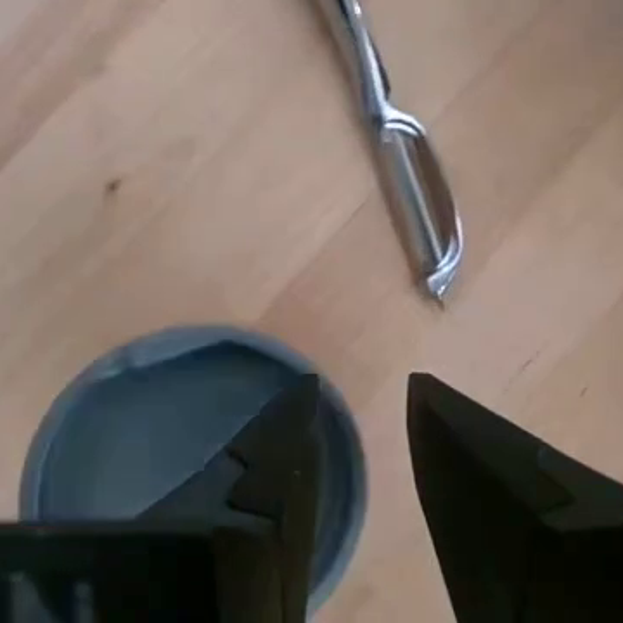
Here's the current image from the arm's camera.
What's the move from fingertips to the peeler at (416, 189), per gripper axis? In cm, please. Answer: Right by 2.2 cm, up by 2.9 cm and forward by 9.0 cm.
